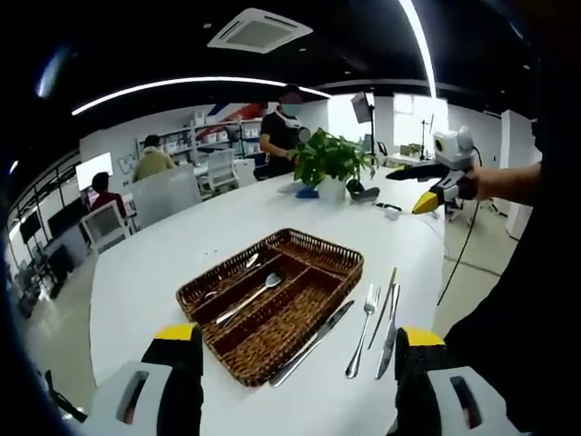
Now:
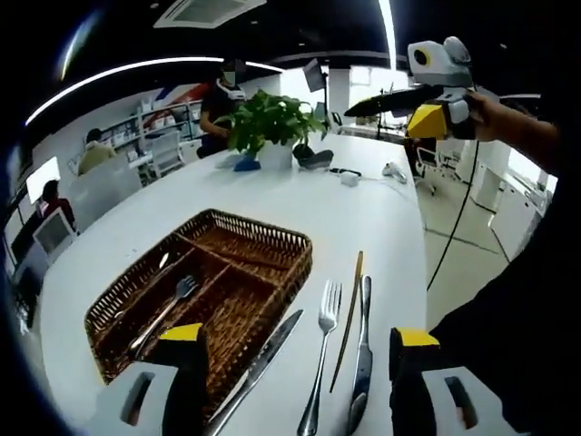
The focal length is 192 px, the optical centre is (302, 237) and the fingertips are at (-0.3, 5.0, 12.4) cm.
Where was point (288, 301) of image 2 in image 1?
[346, 293]
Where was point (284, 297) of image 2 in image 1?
[344, 291]
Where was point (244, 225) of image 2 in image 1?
[315, 243]
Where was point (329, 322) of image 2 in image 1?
[371, 307]
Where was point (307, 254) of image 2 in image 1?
[360, 265]
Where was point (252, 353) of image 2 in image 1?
[321, 323]
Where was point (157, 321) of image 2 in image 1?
[248, 301]
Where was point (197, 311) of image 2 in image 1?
[282, 296]
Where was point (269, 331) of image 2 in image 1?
[332, 311]
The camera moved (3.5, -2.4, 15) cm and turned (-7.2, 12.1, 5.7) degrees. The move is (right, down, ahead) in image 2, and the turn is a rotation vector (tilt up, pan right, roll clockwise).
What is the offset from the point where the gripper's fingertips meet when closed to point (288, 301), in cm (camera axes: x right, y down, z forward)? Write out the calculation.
Same point in image 1: (346, 293)
Lens distortion: small
Without the rotation = (346, 293) rotated by (7.2, -12.1, -5.7) degrees = (308, 264)
Shift in y = 264 - 301 = -37 px
Pixels from centre = 264 - 237 = 27 px
Depth = (focal length × move down - pixels from centre × move ahead) / shift = (192 × (-2.4) - 27 × 15) / (-37) = (-460.8 - 405) / (-37) = -865.8 / (-37) = 23.4 cm
Right of the camera ≈ -1.8 cm
Down from the camera ≈ 8.1 cm
Offset = (right, down, depth) - fingertips = (-1.8, 8.1, 23.4) - (-0.3, 5.0, 12.4) = (-1.5, 3.1, 11.0) cm
Between the fingers? no
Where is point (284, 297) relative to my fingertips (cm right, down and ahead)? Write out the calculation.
Same point in image 1: (344, 291)
Lens distortion: small
Without the rotation = (344, 291) rotated by (7.2, -12.1, -5.7) degrees = (306, 262)
Shift in y = 262 - 297 = -35 px
Pixels from centre = 262 - 237 = 25 px
Depth = (focal length × move down - pixels from centre × move ahead) / shift = (192 × (-2.4) - 25 × 15) / (-35) = (-460.8 - 375) / (-35) = -835.8 / (-35) = 23.9 cm
Right of the camera ≈ -2.3 cm
Down from the camera ≈ 7.8 cm
Offset = (right, down, depth) - fingertips = (-2.3, 7.8, 23.9) - (-0.3, 5.0, 12.4) = (-2.0, 2.8, 11.5) cm
Between the fingers? no
